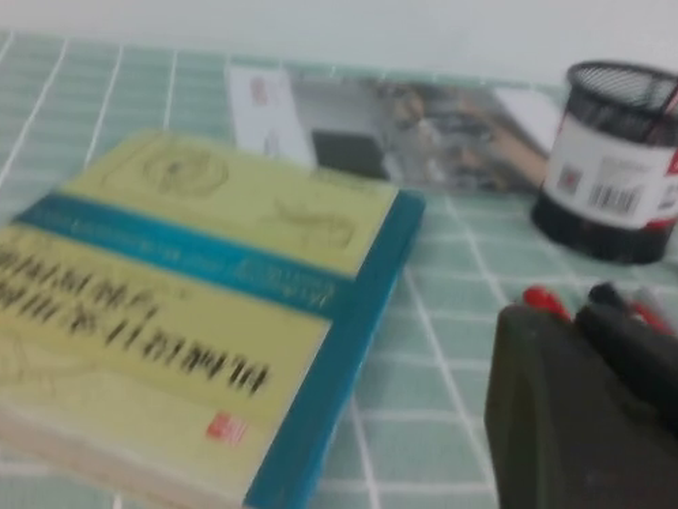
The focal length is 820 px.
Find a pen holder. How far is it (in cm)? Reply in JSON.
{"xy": [616, 162], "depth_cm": 44.2}
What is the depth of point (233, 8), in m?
0.736
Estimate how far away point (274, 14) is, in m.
0.740
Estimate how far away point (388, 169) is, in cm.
56.1
